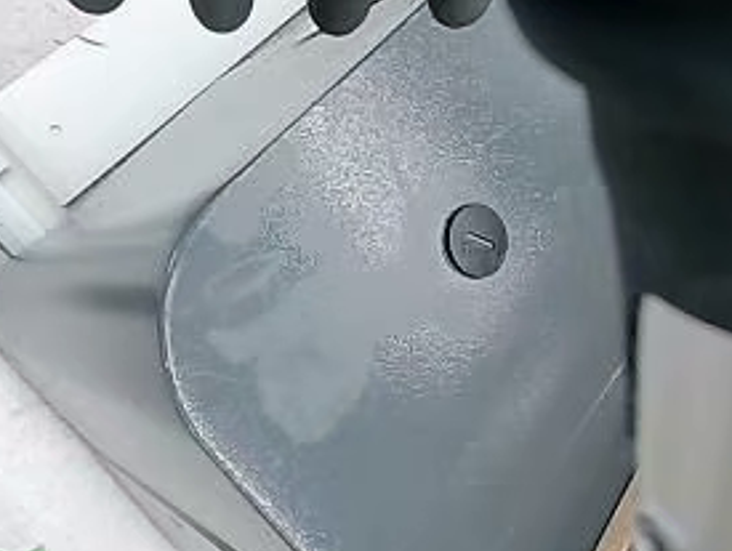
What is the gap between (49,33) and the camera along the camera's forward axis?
0.637 metres

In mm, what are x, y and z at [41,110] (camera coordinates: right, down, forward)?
(-251, -128, 631)

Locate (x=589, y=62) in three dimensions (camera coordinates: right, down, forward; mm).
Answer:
(18, -17, 68)

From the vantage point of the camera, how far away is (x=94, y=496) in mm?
634

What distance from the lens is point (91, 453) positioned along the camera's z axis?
24.99 inches

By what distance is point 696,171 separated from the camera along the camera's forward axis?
67 mm

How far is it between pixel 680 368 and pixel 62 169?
622mm

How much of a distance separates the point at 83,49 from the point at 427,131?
16.84 inches

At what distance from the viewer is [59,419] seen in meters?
0.625

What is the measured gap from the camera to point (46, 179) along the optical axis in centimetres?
63.2

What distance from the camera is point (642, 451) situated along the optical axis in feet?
0.309

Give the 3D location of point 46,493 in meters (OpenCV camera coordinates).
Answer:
(-0.242, 0.165, 0.617)

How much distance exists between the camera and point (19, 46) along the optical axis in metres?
0.626

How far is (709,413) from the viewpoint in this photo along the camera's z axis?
83 millimetres

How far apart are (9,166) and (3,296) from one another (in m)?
0.117
